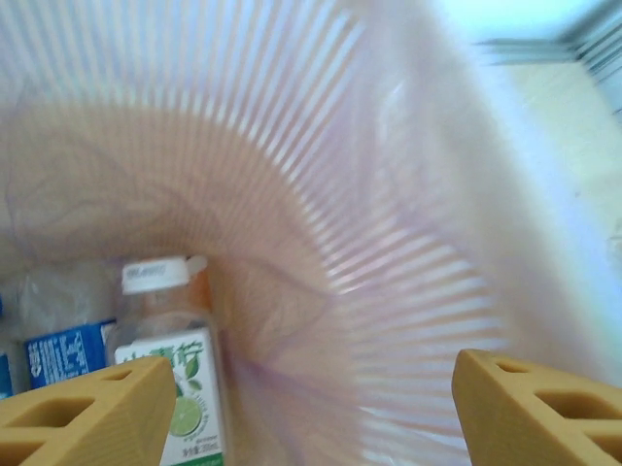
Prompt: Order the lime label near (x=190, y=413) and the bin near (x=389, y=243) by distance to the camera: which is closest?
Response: The bin

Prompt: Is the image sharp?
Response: No, it's rather soft and blurry.

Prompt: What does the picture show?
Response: Two yellowish gripper fingers reach into a slatted bin lined with a translucent plastic bag, with a few bottles or packages at the lower left.

